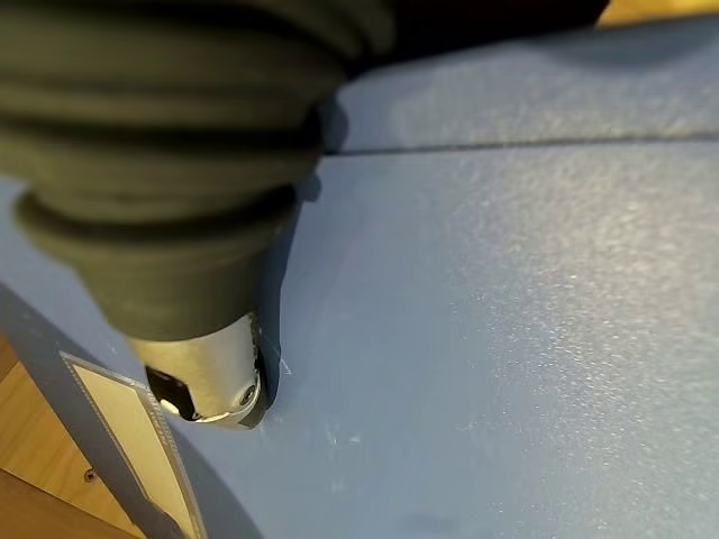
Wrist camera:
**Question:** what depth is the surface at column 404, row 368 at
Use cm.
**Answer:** 9.2 cm

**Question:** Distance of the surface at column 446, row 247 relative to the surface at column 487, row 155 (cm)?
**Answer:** 1.8 cm

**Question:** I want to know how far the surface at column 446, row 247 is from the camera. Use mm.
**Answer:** 69 mm

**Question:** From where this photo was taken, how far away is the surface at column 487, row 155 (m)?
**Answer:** 0.056 m

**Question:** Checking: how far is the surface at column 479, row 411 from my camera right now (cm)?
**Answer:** 9.0 cm

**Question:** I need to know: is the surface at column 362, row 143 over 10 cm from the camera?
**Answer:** No

